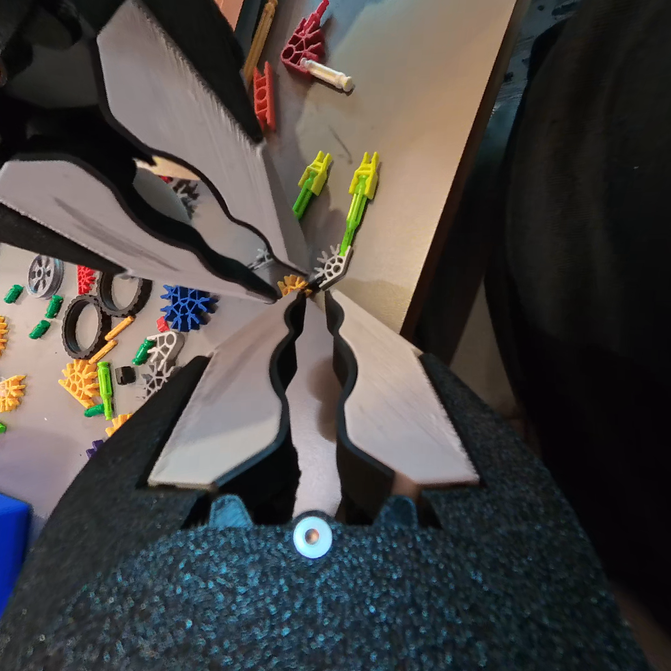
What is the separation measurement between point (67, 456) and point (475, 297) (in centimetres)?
27.2

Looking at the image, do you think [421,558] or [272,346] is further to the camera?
[272,346]

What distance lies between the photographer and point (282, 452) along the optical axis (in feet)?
0.234

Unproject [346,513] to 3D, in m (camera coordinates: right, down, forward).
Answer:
(0.004, 0.078, 0.146)

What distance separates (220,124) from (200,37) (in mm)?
18

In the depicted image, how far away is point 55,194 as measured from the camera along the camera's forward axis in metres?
0.090

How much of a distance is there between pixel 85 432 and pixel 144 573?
0.706 feet

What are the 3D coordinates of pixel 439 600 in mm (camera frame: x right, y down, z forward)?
(14, 36, 46)

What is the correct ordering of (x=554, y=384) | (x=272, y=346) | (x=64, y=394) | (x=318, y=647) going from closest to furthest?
(x=318, y=647) < (x=272, y=346) < (x=554, y=384) < (x=64, y=394)

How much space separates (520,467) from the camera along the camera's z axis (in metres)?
0.068

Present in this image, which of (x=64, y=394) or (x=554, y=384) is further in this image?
(x=64, y=394)

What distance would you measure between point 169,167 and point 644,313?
220 millimetres

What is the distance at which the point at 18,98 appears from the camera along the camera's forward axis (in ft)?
0.272

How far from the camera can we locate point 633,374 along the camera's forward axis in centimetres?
10.8

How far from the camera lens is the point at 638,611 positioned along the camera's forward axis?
147 millimetres

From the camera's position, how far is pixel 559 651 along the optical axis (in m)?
0.043

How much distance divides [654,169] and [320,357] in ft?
0.418

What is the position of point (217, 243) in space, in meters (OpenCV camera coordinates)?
(-0.068, -0.053, 0.182)

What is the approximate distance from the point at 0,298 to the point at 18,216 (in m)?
0.261

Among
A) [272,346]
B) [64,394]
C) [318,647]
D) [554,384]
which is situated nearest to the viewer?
[318,647]

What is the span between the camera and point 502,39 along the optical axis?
13.5cm

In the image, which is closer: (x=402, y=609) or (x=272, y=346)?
(x=402, y=609)

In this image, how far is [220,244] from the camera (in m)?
0.181
